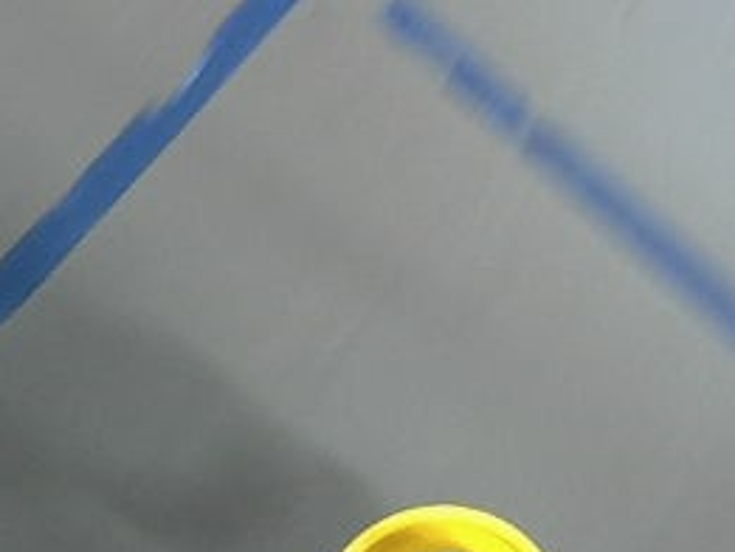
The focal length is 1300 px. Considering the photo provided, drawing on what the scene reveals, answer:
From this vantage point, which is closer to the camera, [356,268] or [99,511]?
[99,511]

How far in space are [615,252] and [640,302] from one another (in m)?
0.016

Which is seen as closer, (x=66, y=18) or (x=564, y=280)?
(x=66, y=18)

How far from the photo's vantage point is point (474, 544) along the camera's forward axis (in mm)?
204

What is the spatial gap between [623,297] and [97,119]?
0.154 metres

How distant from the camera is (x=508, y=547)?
0.206 m

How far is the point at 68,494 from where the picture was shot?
0.299m

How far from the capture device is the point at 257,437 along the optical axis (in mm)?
319

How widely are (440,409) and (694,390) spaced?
80mm

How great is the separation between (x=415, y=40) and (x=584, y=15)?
59 mm

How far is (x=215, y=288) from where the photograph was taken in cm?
32.7

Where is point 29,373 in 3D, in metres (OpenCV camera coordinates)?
(-0.078, 0.023, 0.304)

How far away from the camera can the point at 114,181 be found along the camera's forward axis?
32.6cm

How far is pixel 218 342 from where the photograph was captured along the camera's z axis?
0.323m

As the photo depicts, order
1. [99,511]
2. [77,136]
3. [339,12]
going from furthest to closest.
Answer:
[339,12] → [77,136] → [99,511]

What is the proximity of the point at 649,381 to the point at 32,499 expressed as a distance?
17.2cm

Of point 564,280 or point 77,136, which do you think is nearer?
point 77,136

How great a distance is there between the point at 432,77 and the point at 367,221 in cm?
5.0

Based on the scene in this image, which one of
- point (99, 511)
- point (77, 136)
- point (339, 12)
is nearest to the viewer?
point (99, 511)

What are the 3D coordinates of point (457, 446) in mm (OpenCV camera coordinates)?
(24, 45, 338)

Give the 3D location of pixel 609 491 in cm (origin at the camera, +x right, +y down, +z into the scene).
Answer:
(6.6, 5.8, 35.0)

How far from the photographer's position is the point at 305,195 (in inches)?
13.54

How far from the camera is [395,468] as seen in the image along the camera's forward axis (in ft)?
1.084
